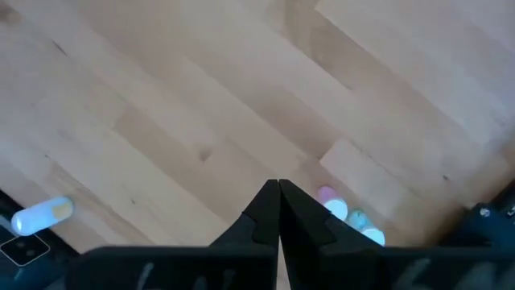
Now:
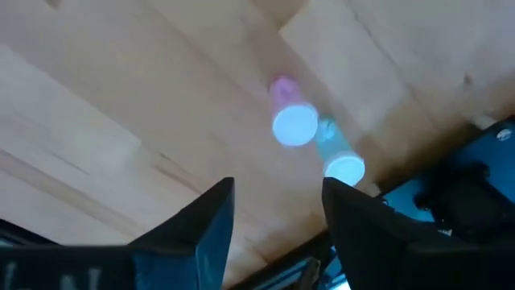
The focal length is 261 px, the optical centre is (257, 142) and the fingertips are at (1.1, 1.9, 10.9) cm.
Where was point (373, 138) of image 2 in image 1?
[393, 223]
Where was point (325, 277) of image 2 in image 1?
out of view
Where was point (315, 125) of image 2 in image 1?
[346, 211]
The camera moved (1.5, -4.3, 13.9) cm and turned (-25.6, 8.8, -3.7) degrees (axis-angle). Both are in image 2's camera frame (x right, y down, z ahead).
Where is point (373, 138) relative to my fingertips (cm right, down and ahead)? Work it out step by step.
In image 1: (393, 223)
Lens distortion: small
With the camera's turn undone = (393, 223) rotated by (25.6, -8.8, 3.7) degrees = (340, 109)
Parallax in x = 340 - 373 = -33 px
Pixels from centre = 340 - 257 = 83 px
Depth = (focal length * move right - pixels from centre * move ahead) / parallax = (261 * 1.5 - 83 * 13.9) / (-33) = (391.5 - 1153.7) / (-33) = -762.2 / (-33) = 23.1 cm
Right of the camera = (x - centre x) * depth / focal length = (373 - 257) * 23.1 / 261 = 10.3 cm
Down from the camera = (y - centre y) * depth / focal length = (138 - 142) * 23.1 / 261 = -0.4 cm
Offset = (right, down, depth) - fingertips = (10.3, -0.4, 23.1) - (1.1, 1.9, 10.9) = (9.2, -2.3, 12.2) cm
Between the fingers? no
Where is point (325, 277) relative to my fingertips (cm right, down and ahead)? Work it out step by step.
In image 1: out of view, so can't triangulate
Depth by eye ≈ 27.3 cm
Right of the camera ≈ 7.2 cm
Down from the camera ≈ 14.3 cm
Offset = (right, down, depth) - fingertips = (7.2, 14.3, 27.3) - (1.1, 1.9, 10.9) = (6.1, 12.4, 16.4) cm
Between the fingers? no
